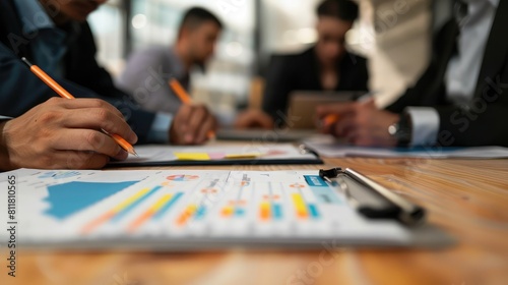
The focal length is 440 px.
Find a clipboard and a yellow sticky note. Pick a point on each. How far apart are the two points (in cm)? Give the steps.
Clipboard: at (219, 156), depth ≈ 56.9 cm
Yellow sticky note: at (192, 156), depth ≈ 55.3 cm
Offset in the image plane ≈ 3.3 cm
Depth offset = 56.9 − 55.3 = 1.6 cm
Straight-line distance = √(offset in the image plane² + depth offset²) = √(3.3² + 1.6²) = 3.7 cm
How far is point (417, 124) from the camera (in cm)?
68.9
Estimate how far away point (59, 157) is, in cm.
45.6
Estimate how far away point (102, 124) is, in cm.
46.1
